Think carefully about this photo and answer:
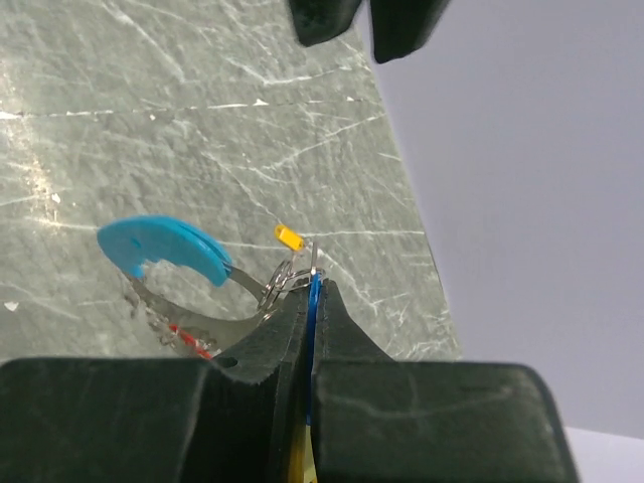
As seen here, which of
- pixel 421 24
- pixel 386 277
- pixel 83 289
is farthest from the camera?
pixel 386 277

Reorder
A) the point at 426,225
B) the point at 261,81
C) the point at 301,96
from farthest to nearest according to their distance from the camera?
1. the point at 426,225
2. the point at 301,96
3. the point at 261,81

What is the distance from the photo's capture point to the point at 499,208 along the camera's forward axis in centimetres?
67.2

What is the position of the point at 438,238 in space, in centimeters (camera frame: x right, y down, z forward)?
(21.2, -0.1, 77.2)

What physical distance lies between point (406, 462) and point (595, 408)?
775 mm

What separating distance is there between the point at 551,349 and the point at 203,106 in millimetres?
662

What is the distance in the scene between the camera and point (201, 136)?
0.50 metres

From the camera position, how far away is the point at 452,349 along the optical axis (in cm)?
76.7

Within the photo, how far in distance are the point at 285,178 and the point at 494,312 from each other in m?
0.45

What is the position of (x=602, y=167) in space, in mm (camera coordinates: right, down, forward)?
(384, -101, 551)

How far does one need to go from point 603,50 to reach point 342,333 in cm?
61.8

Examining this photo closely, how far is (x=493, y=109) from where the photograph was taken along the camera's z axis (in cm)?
64.1

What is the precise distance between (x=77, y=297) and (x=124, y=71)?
0.850ft

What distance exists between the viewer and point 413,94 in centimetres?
73.6

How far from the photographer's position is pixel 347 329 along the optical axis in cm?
9.6

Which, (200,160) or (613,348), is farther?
(613,348)

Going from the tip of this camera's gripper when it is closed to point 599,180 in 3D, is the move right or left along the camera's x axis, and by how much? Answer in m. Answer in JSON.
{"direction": "right", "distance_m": 0.389}

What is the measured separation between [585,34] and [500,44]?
11.6cm

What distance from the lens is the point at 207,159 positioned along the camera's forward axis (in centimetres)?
50.1

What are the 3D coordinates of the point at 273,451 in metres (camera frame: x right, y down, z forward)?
(-0.009, 0.034, 0.063)

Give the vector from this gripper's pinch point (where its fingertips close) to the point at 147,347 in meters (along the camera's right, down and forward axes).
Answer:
(-0.187, 0.096, 0.266)

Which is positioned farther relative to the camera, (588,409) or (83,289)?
(588,409)

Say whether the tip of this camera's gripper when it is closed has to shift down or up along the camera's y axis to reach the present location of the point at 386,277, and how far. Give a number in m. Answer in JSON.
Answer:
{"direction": "down", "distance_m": 0.047}

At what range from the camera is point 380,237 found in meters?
0.69

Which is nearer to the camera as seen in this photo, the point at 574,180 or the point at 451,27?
the point at 574,180

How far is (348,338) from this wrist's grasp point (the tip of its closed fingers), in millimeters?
60

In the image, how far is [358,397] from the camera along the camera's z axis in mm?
32
